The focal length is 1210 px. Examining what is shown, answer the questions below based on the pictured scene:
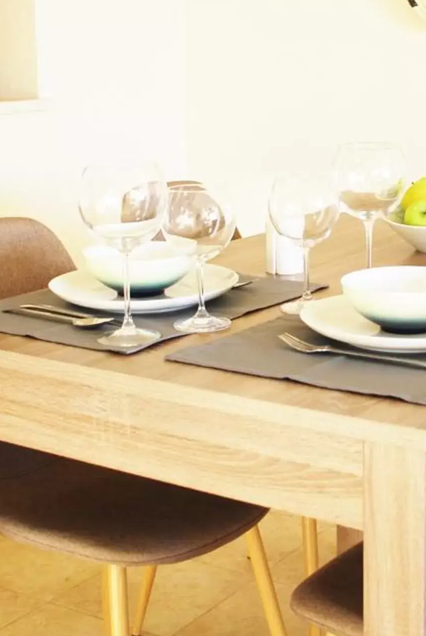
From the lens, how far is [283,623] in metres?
2.24

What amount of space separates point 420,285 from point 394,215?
1.56ft

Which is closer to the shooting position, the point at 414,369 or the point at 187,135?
the point at 414,369

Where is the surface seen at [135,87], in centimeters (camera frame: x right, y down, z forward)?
(-22, -66, 346)

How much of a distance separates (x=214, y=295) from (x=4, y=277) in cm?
55

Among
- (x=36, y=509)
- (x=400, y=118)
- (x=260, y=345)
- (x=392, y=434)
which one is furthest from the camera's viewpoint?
(x=400, y=118)

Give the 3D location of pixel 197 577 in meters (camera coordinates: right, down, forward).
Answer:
(-0.03, 0.56, 2.66)

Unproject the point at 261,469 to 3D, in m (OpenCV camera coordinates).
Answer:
(0.06, 0.17, 1.36)

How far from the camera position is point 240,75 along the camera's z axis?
3.52 meters

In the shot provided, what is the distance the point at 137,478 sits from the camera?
1.95 meters

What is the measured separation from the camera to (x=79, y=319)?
1.65m

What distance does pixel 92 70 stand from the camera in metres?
3.32

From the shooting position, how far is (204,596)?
2.57m

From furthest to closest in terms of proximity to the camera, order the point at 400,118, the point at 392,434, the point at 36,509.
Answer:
the point at 400,118 > the point at 36,509 > the point at 392,434

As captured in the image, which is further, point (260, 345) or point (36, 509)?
point (36, 509)

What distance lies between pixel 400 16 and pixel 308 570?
1529 millimetres

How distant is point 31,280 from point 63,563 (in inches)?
33.9

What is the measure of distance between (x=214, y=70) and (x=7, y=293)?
64.8 inches

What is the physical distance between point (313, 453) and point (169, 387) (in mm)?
195

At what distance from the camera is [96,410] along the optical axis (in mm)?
1499

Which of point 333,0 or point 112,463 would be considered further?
point 333,0

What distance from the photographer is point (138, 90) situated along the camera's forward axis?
347cm

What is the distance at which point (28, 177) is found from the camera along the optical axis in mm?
3152
